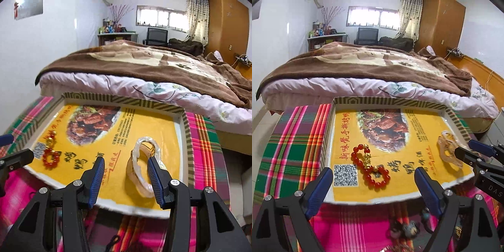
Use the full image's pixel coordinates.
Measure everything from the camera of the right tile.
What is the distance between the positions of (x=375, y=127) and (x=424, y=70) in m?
0.960

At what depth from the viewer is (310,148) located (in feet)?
0.659

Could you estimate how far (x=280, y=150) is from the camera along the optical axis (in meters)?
0.180

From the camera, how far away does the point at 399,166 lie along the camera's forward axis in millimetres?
196

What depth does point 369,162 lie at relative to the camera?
0.177 m

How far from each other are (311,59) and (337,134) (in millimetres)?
685

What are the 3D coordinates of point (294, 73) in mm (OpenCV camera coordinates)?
(-432, -286, 471)

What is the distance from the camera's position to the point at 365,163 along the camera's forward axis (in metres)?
0.177

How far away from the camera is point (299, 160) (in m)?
0.176

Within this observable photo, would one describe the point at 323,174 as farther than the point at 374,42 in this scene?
No

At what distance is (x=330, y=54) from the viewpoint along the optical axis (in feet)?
2.628

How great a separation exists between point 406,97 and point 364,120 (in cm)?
35.5

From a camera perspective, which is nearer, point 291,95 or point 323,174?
point 323,174

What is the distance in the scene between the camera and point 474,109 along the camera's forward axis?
65.2 centimetres

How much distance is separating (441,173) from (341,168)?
18.9 centimetres

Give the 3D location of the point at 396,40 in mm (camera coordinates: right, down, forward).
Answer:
(374, -1703, 1923)

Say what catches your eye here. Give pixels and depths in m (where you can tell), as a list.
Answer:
- plaid cloth [292, 147]: 0.192 m
- red bead bracelet [370, 166]
- shallow box lid [391, 101]: 0.301 m
- bed [375, 66]: 0.741 m

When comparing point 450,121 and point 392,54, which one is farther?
point 392,54
